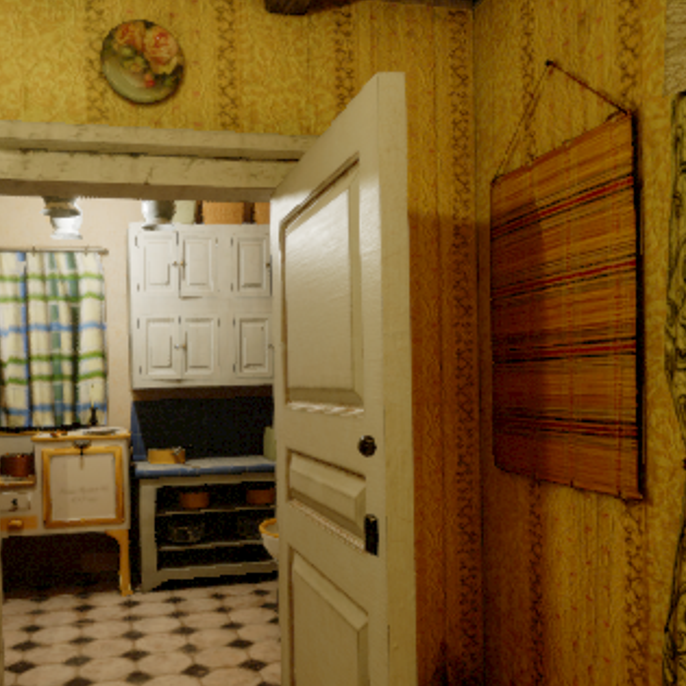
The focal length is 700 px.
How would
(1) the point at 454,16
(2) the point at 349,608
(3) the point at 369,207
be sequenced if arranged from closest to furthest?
(3) the point at 369,207 → (2) the point at 349,608 → (1) the point at 454,16

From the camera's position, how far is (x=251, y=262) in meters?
4.87

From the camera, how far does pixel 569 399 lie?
94.7 inches

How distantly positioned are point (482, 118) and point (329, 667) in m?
2.18

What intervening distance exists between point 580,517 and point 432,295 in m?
1.04

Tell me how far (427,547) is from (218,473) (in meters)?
2.04

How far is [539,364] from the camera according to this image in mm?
2564

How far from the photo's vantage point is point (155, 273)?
464 centimetres

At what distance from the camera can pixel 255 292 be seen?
4872 mm

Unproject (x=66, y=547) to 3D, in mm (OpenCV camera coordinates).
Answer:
(-2035, 1505, 4770)

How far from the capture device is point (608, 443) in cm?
223

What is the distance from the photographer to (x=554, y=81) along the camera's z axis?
256 cm

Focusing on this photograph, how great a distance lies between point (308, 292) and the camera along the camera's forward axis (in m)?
2.31

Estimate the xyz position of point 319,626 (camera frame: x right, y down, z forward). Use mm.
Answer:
(-88, 929, 2213)

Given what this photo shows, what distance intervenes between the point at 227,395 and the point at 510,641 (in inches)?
119

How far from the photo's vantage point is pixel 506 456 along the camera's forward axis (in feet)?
9.00

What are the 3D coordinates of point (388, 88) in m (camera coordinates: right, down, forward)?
(0.09, -0.60, 1.76)

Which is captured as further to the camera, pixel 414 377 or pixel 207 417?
pixel 207 417

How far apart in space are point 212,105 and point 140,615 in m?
2.90

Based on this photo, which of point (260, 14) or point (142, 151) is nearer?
point (142, 151)

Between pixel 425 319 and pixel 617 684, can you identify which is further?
pixel 425 319

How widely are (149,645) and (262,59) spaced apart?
2.86 meters

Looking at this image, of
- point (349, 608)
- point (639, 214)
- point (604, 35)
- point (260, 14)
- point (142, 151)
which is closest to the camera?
point (349, 608)
